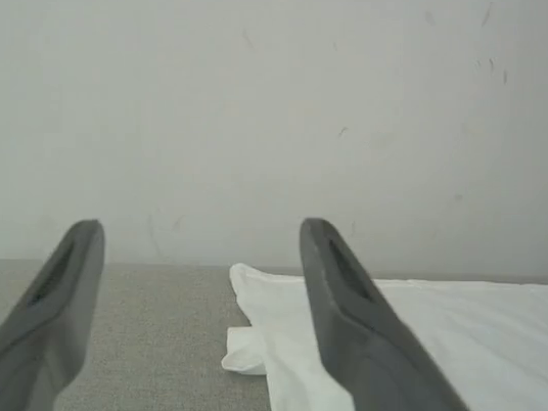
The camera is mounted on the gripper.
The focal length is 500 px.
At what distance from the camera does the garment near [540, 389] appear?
0.364 meters, roughly.
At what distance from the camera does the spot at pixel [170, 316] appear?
0.428 meters, roughly.
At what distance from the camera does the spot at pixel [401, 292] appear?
0.496 meters, roughly.
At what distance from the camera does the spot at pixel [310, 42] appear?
0.559 meters, roughly.
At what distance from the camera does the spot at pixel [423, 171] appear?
0.632 meters, roughly.
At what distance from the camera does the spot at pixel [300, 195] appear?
0.635 meters, roughly.
